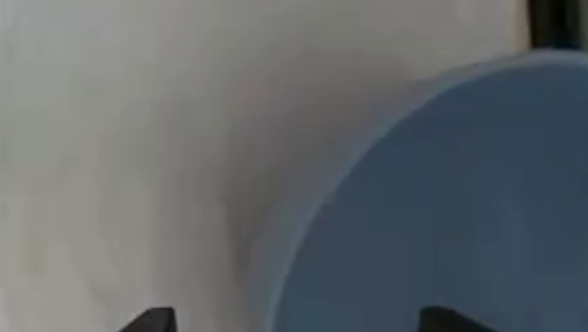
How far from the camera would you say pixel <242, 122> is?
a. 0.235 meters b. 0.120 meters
a. 0.235 meters
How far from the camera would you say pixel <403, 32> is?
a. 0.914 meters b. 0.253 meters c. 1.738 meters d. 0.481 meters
b. 0.253 meters
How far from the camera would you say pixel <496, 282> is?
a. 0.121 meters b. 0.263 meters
b. 0.263 meters
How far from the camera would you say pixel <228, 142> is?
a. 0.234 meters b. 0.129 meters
a. 0.234 meters
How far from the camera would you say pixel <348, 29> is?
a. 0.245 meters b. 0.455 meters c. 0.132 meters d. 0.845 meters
a. 0.245 meters
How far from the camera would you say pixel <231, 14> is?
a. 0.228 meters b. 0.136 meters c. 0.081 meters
a. 0.228 meters
